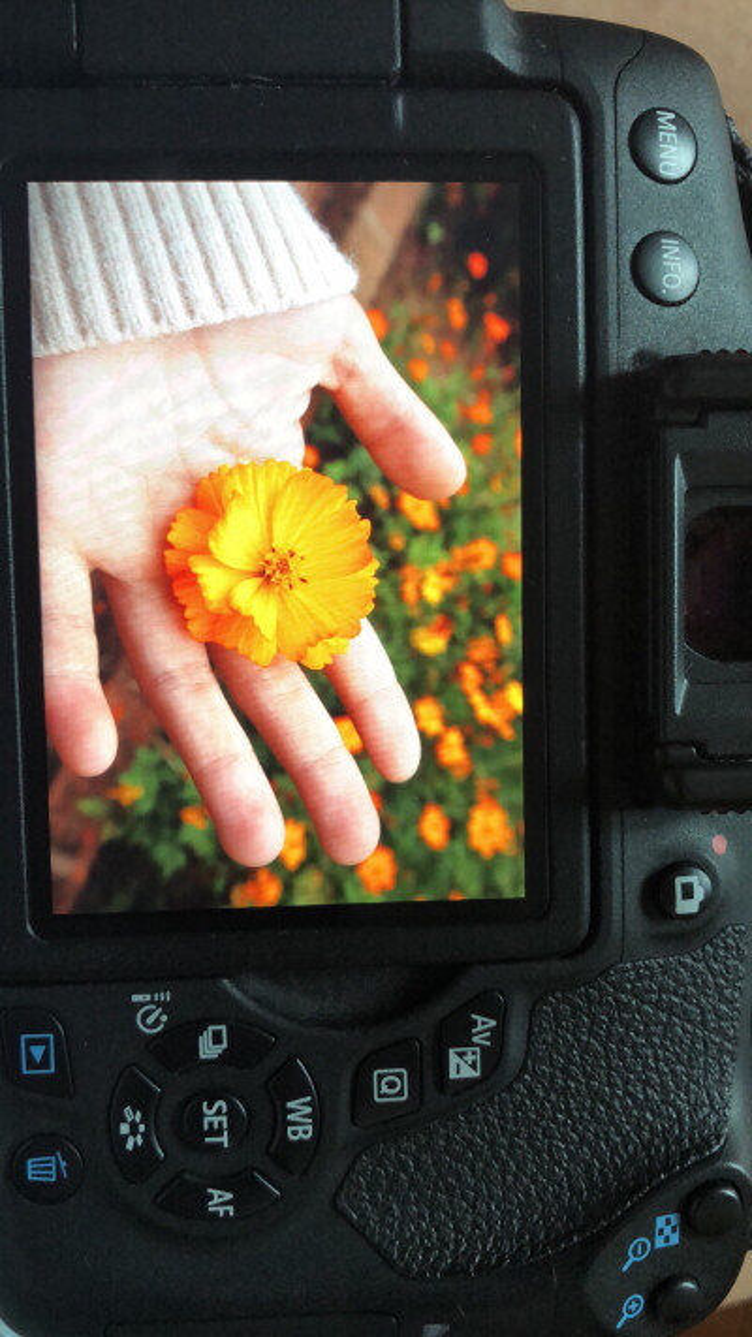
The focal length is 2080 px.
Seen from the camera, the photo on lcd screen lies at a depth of 17.5 centimetres.
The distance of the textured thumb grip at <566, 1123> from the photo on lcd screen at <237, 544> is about 5.9 centimetres.
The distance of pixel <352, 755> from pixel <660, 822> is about 2.8 centimetres.
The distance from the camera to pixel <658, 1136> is 18.4 centimetres.
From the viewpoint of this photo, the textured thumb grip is 18.3 centimetres away.
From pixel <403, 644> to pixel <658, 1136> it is 4.9 centimetres.
